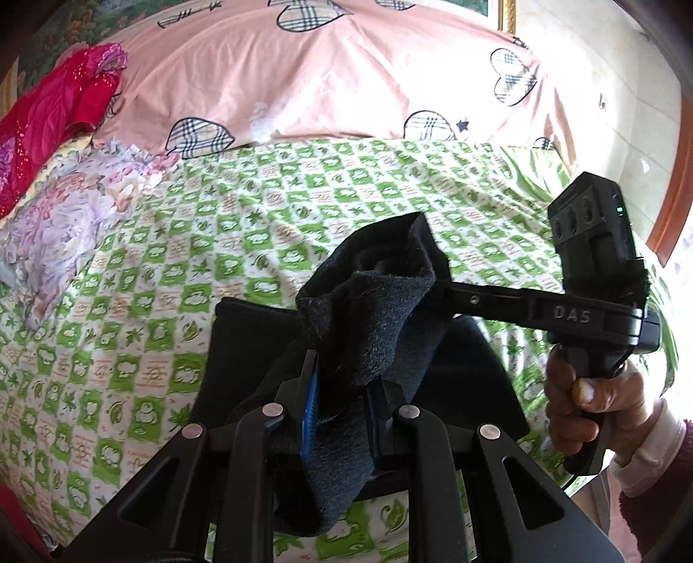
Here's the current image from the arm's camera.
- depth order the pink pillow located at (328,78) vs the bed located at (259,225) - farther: The pink pillow
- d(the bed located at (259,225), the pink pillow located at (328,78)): 0.370 meters
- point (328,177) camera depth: 0.454 meters
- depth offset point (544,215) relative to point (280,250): 0.077 meters
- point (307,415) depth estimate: 0.082 meters
